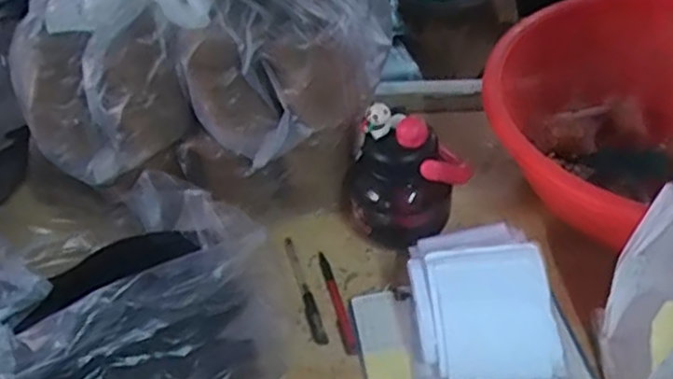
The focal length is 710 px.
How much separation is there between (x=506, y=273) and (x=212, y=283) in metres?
0.279

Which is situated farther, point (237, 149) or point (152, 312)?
point (237, 149)

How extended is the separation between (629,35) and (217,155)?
529 millimetres

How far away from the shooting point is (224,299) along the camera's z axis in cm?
66.1

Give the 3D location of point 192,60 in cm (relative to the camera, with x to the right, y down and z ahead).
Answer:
(-14.5, -13.0, 71.4)

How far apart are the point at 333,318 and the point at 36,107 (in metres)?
0.372

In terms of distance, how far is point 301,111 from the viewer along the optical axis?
0.765 meters

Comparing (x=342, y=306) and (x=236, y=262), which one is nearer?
(x=236, y=262)

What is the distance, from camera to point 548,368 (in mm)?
656

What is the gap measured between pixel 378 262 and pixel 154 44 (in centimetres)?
33.1

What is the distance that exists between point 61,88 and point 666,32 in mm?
705

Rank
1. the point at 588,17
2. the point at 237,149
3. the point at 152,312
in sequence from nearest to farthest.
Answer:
the point at 152,312, the point at 237,149, the point at 588,17

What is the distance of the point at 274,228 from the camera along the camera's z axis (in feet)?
2.726

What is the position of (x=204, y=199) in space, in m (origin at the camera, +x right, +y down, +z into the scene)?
(-0.134, 0.010, 0.724)

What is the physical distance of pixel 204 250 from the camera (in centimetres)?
66.7

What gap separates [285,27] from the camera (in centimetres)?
73.6

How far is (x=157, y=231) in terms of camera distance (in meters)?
0.713

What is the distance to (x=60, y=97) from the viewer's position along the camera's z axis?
0.717 metres

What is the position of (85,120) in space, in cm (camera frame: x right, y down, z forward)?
(-25.9, -7.1, 73.3)

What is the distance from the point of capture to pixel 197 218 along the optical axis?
722 mm

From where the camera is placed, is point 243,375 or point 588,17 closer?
point 243,375

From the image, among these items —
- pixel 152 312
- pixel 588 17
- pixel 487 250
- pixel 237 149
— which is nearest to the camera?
pixel 152 312

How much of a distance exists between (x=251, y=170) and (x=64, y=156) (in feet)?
0.639
